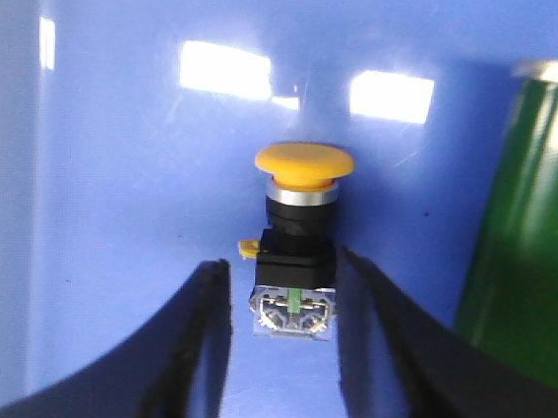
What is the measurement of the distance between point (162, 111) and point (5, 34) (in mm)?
65

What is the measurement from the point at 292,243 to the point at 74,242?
0.10 m

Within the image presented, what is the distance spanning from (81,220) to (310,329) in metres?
0.11

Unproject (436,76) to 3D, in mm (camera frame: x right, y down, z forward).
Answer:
(60, -51, 182)

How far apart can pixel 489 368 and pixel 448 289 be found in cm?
13.8

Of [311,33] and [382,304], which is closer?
[382,304]

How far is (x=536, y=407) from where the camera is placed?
0.209 feet

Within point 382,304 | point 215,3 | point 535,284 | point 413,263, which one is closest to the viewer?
point 382,304

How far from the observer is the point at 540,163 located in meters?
0.13

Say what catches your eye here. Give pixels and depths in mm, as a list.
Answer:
- button [299, 236]: 180 mm
- blue tray [132, 162]: 208 mm

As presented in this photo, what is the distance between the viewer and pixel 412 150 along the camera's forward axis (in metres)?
0.19

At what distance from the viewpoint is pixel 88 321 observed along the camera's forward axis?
0.763 ft

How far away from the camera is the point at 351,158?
180 mm

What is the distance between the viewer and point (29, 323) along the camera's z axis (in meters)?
0.23

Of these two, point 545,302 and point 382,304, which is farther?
point 545,302

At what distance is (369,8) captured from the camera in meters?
0.18

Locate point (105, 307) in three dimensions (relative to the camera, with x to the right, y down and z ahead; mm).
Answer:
(-81, 46, 230)

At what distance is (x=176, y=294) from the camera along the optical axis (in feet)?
0.34
